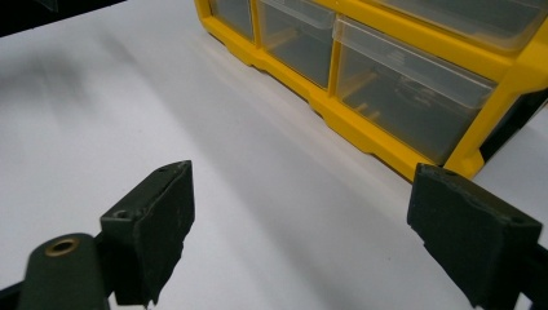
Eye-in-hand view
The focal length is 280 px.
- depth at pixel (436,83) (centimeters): 17.3
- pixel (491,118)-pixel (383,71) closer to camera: pixel (491,118)
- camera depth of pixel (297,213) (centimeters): 22.7
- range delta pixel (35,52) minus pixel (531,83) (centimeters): 29.2
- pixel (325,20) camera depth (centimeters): 22.2
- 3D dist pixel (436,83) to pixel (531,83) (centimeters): 4.6
